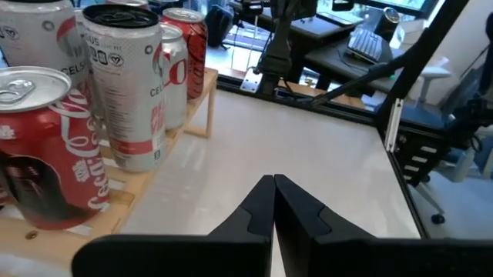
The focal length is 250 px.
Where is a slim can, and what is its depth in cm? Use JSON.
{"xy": [40, 38], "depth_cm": 19.3}
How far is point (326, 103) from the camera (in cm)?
80.8
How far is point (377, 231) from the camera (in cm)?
47.5
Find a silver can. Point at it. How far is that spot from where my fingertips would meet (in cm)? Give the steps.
Where the fingertips would meet: at (271, 184), depth ≈ 11.0 cm
Silver can: at (175, 50), depth ≈ 26.6 cm
Forward = object depth - fingertip depth = 26.6 - 11.0 = 15.6 cm
Right of the fingertips ≈ -8.9 cm
Down from the fingertips ≈ -11.6 cm
Total distance = sqrt(forward^2 + right^2 + down^2) = sqrt(15.6^2 + (-8.9)^2 + (-11.6)^2) = 21.4 cm
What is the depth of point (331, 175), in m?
0.575
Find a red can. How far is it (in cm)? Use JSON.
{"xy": [186, 18], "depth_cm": 32.1}
